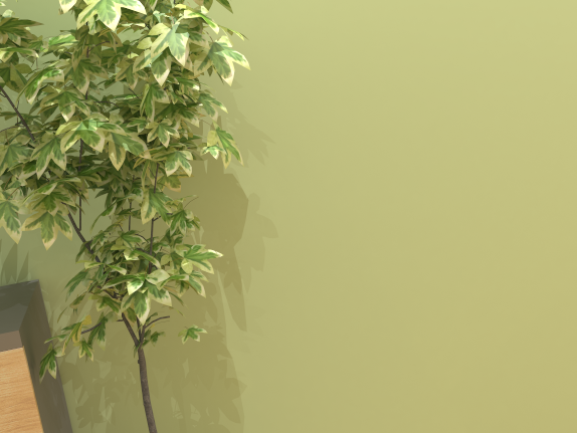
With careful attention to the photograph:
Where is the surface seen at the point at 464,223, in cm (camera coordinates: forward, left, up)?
(273, -54, -2)

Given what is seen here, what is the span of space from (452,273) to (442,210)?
20 centimetres

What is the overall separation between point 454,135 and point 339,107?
14.5 inches

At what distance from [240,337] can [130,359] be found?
329mm

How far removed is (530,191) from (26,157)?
150cm

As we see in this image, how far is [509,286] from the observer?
279cm

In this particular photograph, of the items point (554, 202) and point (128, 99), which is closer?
point (128, 99)

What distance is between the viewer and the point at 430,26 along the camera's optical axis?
2.59m

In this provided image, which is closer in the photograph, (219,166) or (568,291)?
(219,166)

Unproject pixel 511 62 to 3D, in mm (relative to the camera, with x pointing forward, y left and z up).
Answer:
(2654, -668, 461)

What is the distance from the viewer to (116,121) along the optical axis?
2.04 metres

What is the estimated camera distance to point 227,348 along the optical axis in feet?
8.76

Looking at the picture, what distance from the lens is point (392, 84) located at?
2604mm

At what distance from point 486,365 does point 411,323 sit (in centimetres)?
29

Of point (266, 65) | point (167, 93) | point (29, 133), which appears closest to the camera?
point (167, 93)

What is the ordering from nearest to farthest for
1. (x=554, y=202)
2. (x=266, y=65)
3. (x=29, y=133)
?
(x=29, y=133)
(x=266, y=65)
(x=554, y=202)

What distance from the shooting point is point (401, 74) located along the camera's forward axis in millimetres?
2604

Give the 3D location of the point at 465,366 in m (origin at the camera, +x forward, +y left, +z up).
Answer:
(2.82, -0.56, -0.47)

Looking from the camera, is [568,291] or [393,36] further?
[568,291]

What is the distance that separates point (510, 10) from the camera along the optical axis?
103 inches

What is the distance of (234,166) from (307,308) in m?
0.49

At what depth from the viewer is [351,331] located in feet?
8.95

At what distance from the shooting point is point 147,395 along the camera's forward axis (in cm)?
228
